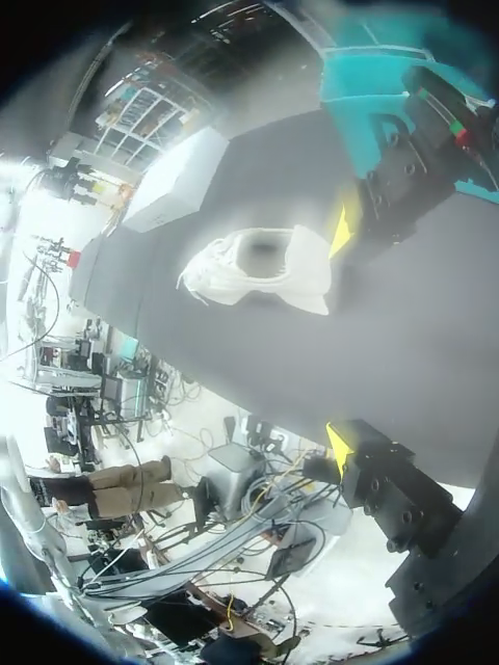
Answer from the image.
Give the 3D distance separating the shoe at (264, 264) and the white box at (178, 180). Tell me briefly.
About 0.398m apart.
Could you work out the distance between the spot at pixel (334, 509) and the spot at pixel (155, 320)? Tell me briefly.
Roughly 0.995m.
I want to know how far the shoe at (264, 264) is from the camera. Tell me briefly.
0.246m, roughly.
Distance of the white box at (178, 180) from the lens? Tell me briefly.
Around 0.412m.
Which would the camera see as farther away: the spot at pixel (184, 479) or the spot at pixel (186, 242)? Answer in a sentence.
The spot at pixel (184, 479) is farther.
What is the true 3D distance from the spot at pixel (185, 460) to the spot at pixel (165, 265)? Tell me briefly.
Looks like 1.617m.
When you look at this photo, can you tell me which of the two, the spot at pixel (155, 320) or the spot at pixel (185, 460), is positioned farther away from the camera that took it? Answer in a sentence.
It would be the spot at pixel (185, 460).
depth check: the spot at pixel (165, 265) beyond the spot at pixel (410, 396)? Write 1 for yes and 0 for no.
1
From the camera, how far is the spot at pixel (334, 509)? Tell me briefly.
Maybe 0.680m.
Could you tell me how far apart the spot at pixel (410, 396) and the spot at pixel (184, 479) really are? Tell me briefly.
1.956m
